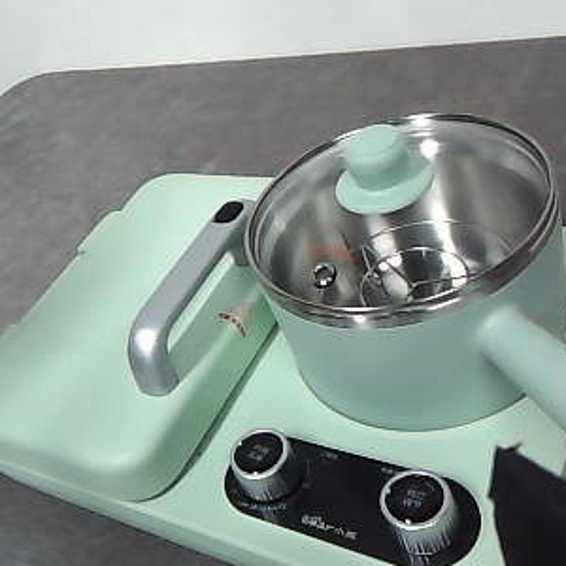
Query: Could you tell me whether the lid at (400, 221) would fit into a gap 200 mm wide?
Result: Yes.
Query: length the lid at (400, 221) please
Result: About 150 mm.
